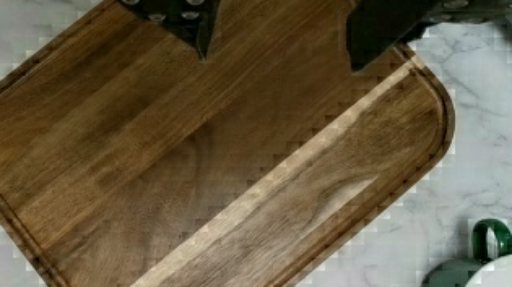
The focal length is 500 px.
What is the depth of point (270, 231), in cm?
45.6
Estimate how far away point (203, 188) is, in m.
0.46
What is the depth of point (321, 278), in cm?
45.9
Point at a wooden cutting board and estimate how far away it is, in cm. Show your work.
Location: (176, 174)
Endpoints: (96, 6), (311, 269)
Apparent size = √((311 - 96)² + (269 - 6)²) = 340 px
Physical size ≈ 32.1 cm
Distance = focal length × physical size / apparent size = 500 × 32.1 / 340 = 47.2 cm
